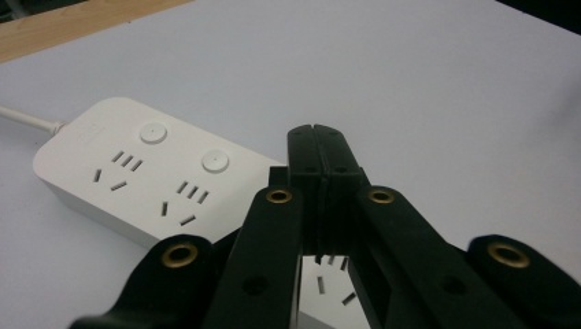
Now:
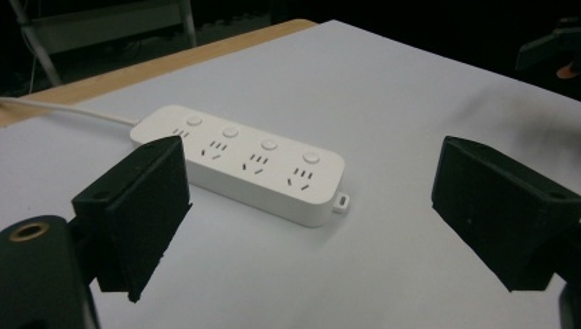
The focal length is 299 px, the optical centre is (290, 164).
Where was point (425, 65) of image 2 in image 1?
[499, 25]
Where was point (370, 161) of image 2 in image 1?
[436, 203]
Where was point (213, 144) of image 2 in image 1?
[183, 189]
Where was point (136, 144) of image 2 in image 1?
[47, 182]
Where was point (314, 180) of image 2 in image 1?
hidden
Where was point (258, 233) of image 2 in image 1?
out of view
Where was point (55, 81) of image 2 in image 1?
[13, 1]
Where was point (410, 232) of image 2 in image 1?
out of view
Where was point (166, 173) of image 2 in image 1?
on the gripper
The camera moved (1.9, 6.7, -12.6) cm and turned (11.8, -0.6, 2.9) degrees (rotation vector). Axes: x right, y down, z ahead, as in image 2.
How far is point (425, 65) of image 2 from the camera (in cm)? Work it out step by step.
Same point in image 1: (499, 25)
Lens distortion: small
Corrected for the turn = (499, 25) rotated by (-11.8, 0.6, -2.9) degrees = (483, 84)
Parallax in x = 483 - 425 = 58 px
Pixels from centre = 483 - 290 = 193 px
Depth = (focal length * move right - pixels from centre * move ahead) / parallax = (299 * 1.9 - 193 * (-12.6)) / 58 = (568.1 - (-2431.8)) / 58 = 2999.9 / 58 = 51.7 cm
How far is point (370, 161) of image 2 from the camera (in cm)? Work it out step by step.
Same point in image 1: (436, 203)
Lens distortion: small
Corrected for the turn = (436, 203) rotated by (-11.8, 0.6, -2.9) degrees = (450, 261)
Parallax in y = 261 - 161 = 100 px
Pixels from centre = 261 - 164 = 97 px
Depth = (focal length * move down - pixels from centre * move ahead) / parallax = (299 * 6.7 - 97 * (-12.6)) / 100 = (2003.3 - (-1222.2)) / 100 = 3225.5 / 100 = 32.3 cm
